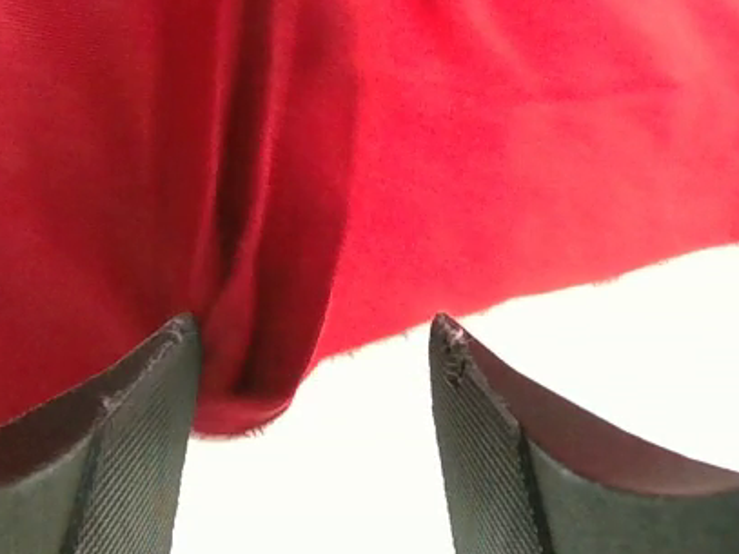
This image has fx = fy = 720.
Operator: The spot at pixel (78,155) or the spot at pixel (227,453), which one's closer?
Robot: spot at pixel (78,155)
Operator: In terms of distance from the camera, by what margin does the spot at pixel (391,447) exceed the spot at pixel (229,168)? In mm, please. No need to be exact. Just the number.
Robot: 82
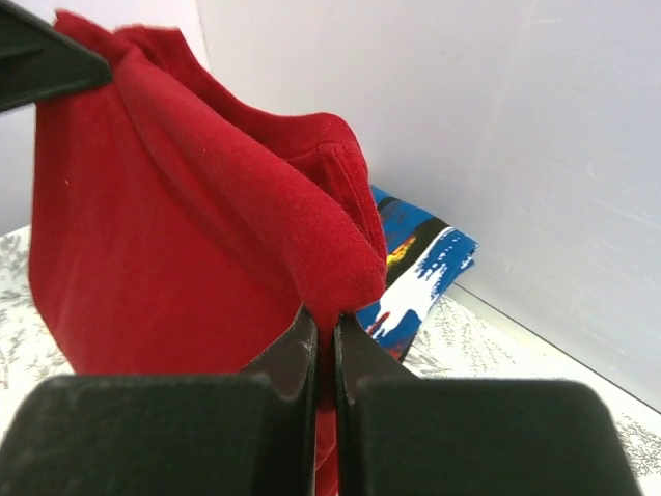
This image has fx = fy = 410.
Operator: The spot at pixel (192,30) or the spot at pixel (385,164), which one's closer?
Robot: spot at pixel (385,164)
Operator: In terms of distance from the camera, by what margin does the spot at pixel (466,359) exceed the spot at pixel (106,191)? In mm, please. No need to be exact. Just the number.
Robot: 90
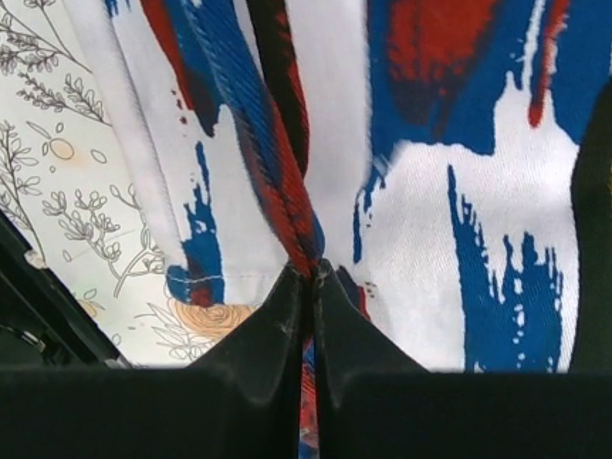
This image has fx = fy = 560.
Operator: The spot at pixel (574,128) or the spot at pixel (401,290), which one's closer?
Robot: spot at pixel (574,128)
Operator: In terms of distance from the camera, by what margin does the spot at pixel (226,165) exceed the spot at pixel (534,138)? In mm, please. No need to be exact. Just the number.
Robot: 28
